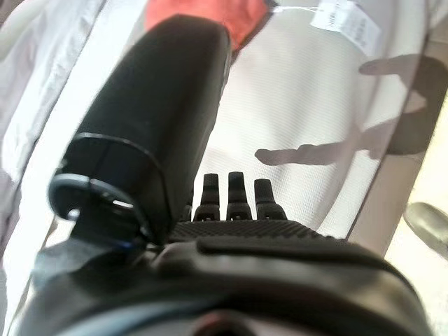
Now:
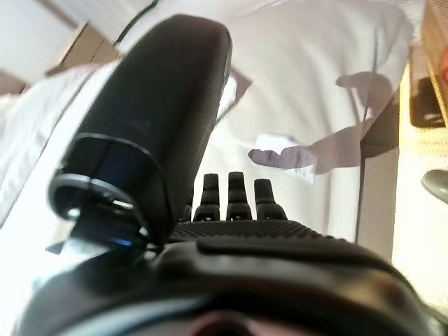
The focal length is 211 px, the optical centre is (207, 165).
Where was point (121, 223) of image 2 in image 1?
on the gripper
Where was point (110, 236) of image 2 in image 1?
on the gripper
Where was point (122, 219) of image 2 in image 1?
on the gripper
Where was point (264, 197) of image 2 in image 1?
on the gripper
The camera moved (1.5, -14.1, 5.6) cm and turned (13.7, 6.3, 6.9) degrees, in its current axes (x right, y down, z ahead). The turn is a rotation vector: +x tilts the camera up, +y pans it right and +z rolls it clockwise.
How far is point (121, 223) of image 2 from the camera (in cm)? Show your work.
In image 1: it moves with the camera, so can't triangulate
Depth by eye ≈ 5.2 cm
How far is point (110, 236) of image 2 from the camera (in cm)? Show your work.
In image 1: it moves with the camera, so can't triangulate
Depth by eye ≈ 5.2 cm
